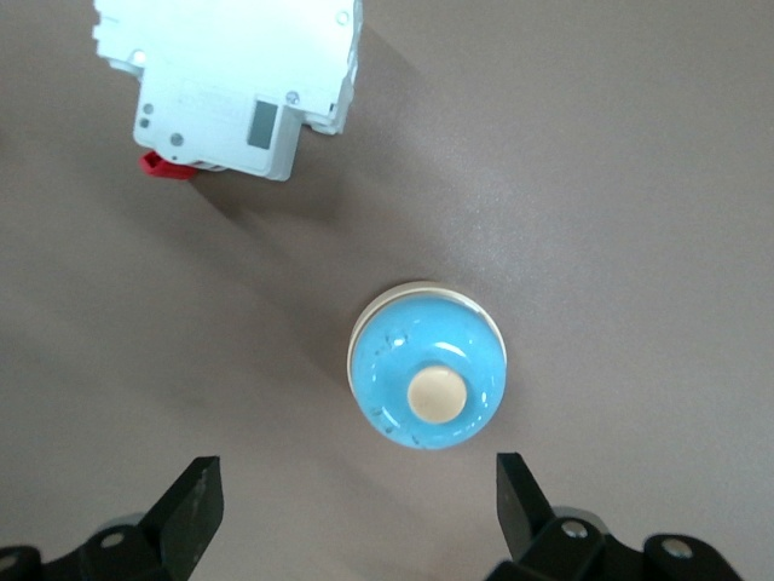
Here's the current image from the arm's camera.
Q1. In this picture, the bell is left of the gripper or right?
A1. right

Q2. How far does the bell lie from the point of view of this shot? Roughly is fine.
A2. 160 mm

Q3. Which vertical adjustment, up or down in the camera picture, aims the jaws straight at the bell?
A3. up

